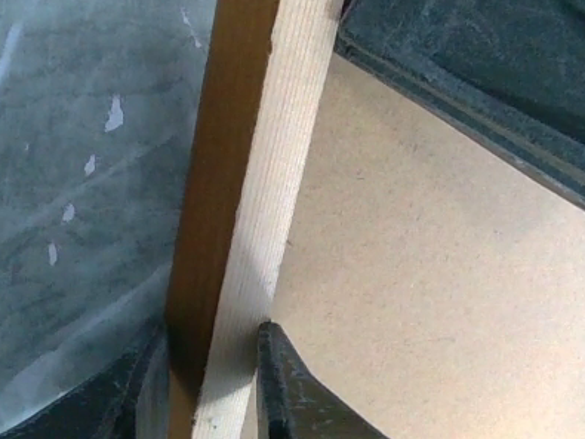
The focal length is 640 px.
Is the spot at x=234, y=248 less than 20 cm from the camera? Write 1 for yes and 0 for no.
1
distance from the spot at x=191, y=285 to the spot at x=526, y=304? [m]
0.15 m
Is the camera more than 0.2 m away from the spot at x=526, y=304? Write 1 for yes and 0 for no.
1
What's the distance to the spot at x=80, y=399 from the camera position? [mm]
91 mm
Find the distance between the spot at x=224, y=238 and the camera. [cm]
13 cm
